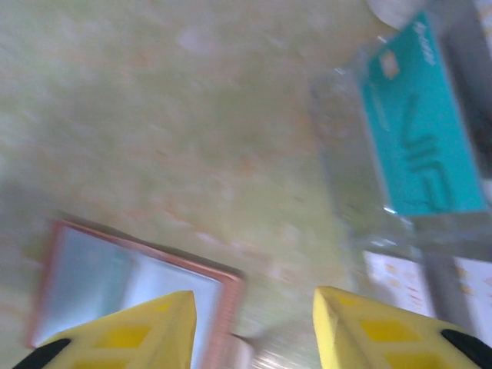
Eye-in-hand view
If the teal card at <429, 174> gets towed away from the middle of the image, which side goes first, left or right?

right

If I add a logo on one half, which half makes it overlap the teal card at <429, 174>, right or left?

right

